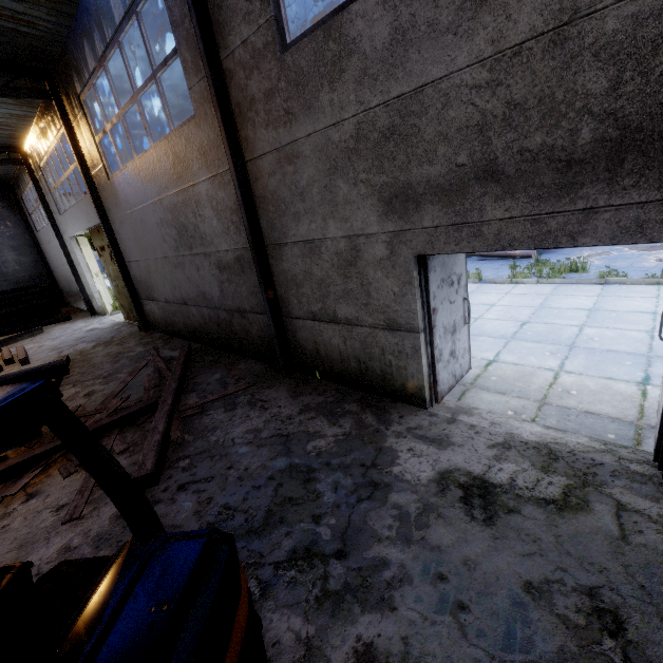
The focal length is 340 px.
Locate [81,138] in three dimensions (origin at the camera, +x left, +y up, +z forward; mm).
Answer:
(7356, 5674, 9968)

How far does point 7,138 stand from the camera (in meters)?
13.9

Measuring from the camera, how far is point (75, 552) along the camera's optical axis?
3.57 metres

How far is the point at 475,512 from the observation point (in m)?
3.18

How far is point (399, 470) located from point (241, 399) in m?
3.32

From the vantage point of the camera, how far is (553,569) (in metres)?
2.61

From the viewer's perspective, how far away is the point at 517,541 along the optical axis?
286 cm

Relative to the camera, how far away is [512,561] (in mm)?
2719

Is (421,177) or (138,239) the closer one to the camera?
(421,177)

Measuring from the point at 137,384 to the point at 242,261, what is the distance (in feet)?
12.6

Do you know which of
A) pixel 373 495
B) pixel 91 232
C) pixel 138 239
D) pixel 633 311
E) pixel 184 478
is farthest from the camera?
pixel 91 232

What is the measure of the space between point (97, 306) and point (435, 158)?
18.4 metres

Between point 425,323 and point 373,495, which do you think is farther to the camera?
point 425,323

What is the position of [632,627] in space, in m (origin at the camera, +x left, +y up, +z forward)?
(-1.97, -1.94, 2.21)

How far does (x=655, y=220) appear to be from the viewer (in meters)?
2.59

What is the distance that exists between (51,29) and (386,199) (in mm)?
9822

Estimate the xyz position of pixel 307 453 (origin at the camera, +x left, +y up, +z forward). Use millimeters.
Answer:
(310, -1592, 4395)

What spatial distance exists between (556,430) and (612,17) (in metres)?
3.87

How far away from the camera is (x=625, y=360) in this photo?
5.27 meters

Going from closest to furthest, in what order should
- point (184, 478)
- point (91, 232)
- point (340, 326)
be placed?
point (184, 478) → point (340, 326) → point (91, 232)

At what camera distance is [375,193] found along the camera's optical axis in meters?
4.12

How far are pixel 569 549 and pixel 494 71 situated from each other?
4038mm
